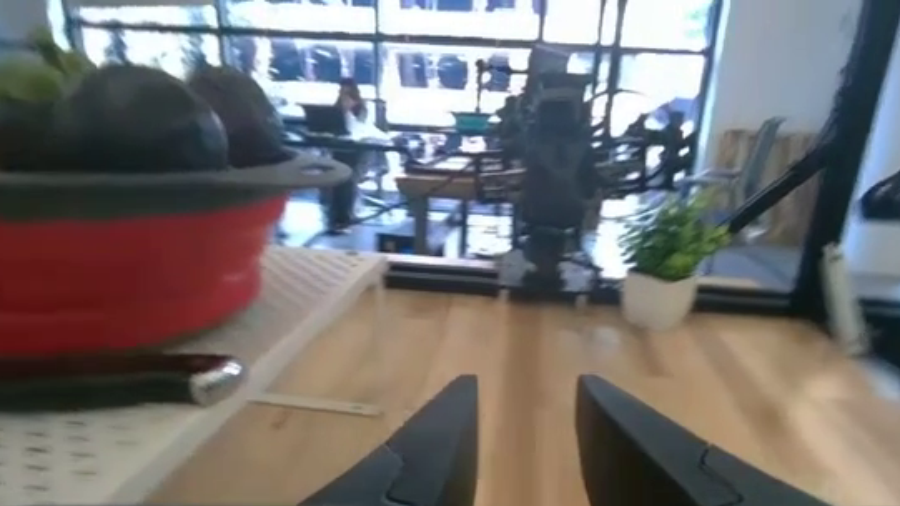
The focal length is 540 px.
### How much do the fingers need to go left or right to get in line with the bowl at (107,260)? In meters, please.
0.148 m left to line up with the bowl at (107,260).

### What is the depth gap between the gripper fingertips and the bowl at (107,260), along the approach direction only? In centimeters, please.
Something like 9.1 cm.

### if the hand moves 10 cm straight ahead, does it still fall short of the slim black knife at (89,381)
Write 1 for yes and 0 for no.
0

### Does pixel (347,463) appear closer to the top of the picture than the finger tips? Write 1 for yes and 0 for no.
0.

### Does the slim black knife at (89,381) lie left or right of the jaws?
Left, no doubt.

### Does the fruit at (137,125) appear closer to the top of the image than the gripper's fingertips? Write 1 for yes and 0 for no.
1.

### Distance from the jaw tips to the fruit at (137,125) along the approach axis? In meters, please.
About 0.104 m, forward only.

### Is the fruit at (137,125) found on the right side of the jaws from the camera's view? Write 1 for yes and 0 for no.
0

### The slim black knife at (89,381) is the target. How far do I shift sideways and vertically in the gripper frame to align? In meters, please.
The sideways and vertical offset from the gripper's axis to the slim black knife at (89,381) is 0.156 m left and 0.038 m down.

